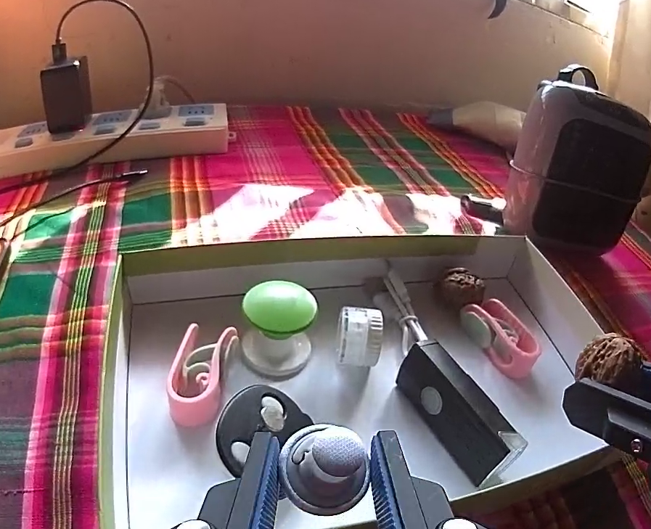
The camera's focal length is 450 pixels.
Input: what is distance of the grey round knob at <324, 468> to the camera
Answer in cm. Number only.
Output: 9.6
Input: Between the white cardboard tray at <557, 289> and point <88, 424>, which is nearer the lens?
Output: point <88, 424>
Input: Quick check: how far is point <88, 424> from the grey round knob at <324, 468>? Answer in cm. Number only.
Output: 12.7
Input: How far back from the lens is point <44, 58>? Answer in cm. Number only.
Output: 40.8
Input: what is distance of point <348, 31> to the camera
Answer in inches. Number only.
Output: 19.3
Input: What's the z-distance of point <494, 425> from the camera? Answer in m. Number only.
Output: 0.160
